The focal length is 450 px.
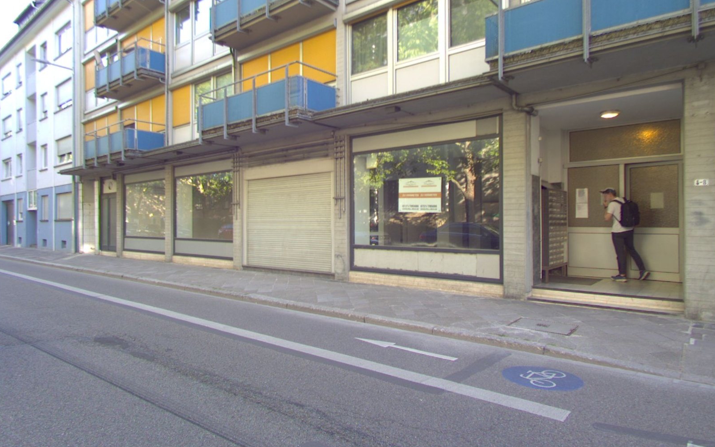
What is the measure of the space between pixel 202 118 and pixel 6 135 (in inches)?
1079

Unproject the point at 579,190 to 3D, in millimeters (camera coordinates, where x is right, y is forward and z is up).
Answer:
(4648, 9705, 672)

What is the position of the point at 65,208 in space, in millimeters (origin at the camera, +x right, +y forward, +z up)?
(-14962, 21876, 747)

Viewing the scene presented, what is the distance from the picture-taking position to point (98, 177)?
62.5ft

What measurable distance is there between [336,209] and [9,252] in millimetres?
23644

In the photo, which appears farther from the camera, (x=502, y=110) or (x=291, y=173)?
(x=291, y=173)

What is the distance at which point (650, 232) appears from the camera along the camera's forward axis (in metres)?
9.13

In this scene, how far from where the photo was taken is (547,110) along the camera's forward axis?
27.2 ft

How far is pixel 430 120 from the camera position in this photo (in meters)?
9.07

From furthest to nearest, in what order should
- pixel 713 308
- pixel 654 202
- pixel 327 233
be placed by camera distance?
pixel 327 233 > pixel 654 202 > pixel 713 308

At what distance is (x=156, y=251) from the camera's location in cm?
1609

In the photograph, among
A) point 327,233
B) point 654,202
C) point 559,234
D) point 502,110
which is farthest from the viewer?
point 327,233

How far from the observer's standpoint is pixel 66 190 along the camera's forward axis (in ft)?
70.5

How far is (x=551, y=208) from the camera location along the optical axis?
8561 mm

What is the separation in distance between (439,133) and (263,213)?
18.4 ft

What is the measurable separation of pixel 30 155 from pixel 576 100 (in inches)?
1185

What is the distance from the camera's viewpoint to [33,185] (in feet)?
81.8

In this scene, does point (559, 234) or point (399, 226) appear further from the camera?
point (399, 226)

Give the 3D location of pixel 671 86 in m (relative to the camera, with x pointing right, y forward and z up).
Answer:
(4.66, 6.94, 1.98)

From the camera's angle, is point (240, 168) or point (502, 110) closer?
point (502, 110)

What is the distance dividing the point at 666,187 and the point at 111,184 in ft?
62.6

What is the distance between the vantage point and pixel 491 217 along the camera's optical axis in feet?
56.7

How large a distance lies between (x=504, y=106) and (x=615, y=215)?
3160 millimetres
